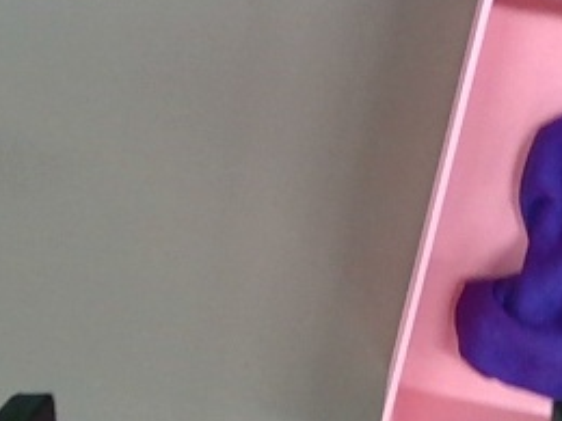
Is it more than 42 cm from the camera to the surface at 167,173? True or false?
True.
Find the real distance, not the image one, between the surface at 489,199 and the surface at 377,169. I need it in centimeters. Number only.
8.2
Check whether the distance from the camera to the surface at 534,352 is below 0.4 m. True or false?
False.
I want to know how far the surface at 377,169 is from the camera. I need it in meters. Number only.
0.580
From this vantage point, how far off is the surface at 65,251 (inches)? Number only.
24.7
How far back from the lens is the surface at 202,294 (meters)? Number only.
0.626
